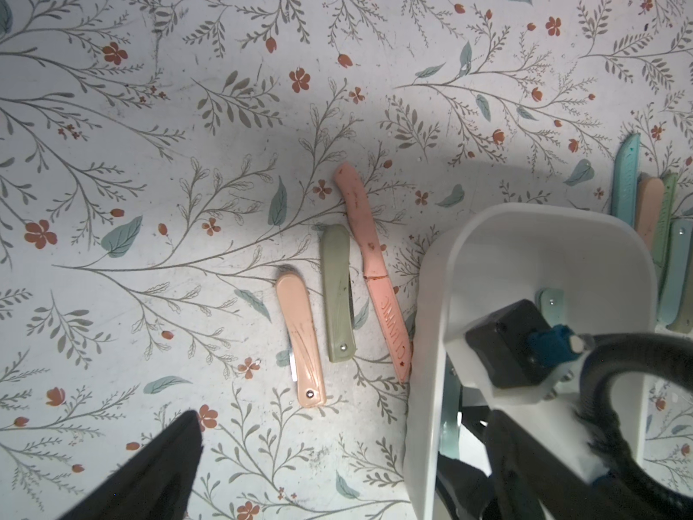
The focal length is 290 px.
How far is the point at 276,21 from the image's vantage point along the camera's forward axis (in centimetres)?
22.1

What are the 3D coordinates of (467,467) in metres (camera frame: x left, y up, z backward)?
(-0.077, -0.124, -0.188)

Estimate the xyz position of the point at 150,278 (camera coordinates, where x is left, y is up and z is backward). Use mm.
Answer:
(143, -13, -209)

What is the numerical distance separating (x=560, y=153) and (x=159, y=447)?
0.34 m

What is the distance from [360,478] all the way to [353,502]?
0.061 ft

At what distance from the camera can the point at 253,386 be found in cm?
22.5

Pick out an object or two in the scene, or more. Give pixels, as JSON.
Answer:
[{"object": "storage box", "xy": [427, 341]}]

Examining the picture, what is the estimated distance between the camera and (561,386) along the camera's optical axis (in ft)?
0.45

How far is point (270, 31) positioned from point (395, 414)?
303 millimetres

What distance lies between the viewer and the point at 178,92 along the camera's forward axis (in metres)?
0.21

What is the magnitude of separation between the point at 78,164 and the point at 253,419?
214mm

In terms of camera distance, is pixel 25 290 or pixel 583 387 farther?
pixel 25 290

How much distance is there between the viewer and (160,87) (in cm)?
20.7

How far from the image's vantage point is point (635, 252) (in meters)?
0.21

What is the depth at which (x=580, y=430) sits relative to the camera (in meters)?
0.13

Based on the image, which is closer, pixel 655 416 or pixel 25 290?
pixel 25 290

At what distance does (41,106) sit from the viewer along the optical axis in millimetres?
193

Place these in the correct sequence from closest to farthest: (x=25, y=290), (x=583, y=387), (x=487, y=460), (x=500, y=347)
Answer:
(x=583, y=387), (x=500, y=347), (x=25, y=290), (x=487, y=460)
